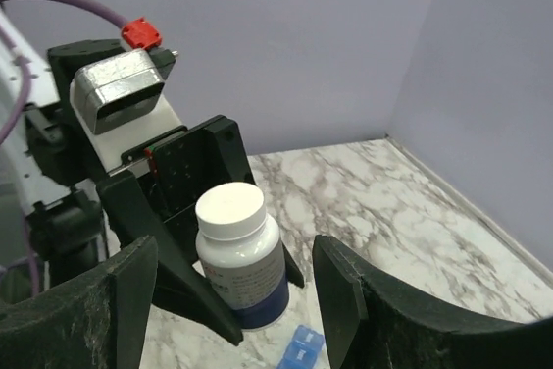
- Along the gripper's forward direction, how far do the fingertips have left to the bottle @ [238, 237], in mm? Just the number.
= 31
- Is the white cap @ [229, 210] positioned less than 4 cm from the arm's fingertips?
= nope
